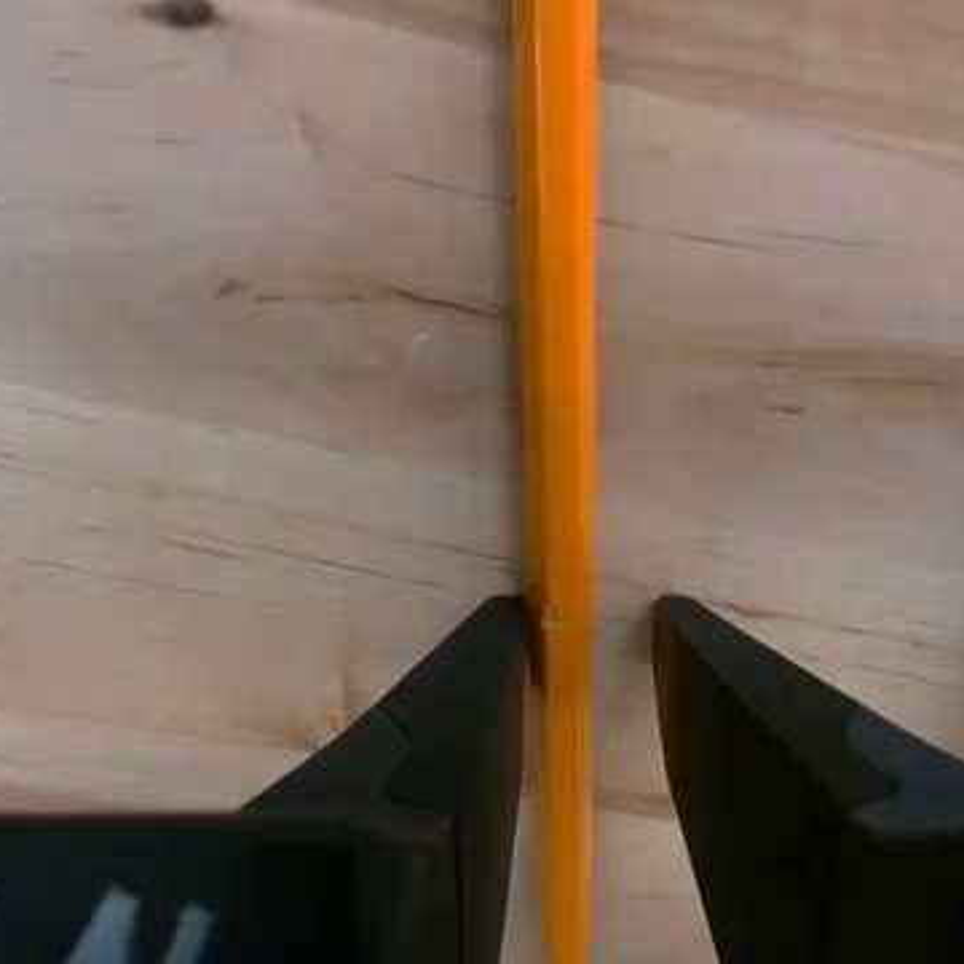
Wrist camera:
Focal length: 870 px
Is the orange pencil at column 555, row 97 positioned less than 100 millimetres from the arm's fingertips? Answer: Yes
